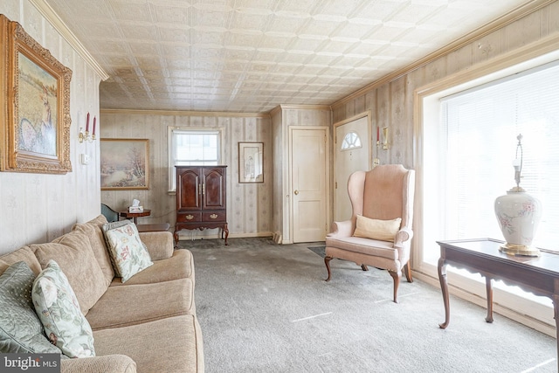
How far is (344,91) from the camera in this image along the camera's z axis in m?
4.62

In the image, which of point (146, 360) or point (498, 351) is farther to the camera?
point (498, 351)

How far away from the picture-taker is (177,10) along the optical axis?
232 cm

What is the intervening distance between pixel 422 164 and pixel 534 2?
164cm

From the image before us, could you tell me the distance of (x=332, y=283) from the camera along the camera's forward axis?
3355mm

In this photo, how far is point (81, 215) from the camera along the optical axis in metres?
2.94

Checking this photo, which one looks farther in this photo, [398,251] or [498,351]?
[398,251]

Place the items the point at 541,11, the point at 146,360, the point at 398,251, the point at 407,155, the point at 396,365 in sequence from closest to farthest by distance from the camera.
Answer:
the point at 146,360 → the point at 396,365 → the point at 541,11 → the point at 398,251 → the point at 407,155

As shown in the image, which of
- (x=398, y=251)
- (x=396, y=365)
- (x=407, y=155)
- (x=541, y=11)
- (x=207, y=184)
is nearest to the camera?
(x=396, y=365)

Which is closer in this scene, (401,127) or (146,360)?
(146,360)

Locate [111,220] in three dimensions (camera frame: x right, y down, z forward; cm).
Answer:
(-283, 57, 511)

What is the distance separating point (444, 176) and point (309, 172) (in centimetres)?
251

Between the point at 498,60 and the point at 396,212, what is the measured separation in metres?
1.69

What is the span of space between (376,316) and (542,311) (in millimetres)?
1183

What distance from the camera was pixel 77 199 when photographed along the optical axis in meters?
2.84

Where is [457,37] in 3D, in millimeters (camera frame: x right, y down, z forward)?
(1627, -1367, 2779)

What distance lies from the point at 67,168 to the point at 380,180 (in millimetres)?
3182

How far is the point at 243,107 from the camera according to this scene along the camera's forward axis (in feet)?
18.1

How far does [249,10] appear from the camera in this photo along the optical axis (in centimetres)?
235

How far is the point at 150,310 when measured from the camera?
1.69 metres

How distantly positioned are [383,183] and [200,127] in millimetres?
3740

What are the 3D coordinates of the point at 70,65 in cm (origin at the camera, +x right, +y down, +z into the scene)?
(-188, -108, 272)

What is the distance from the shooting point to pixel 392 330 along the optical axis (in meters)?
2.29
